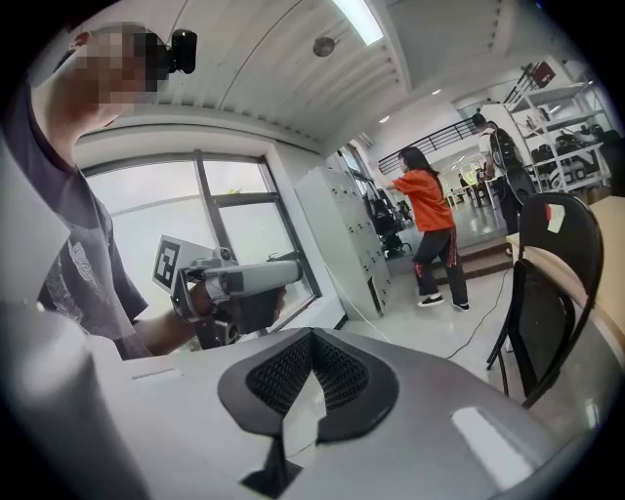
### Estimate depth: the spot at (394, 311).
154.2 centimetres

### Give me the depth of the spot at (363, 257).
158.2 centimetres

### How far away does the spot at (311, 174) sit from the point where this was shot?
149.4 centimetres

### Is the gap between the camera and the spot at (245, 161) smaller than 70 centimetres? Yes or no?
no

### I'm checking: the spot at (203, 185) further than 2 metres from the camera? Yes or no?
no

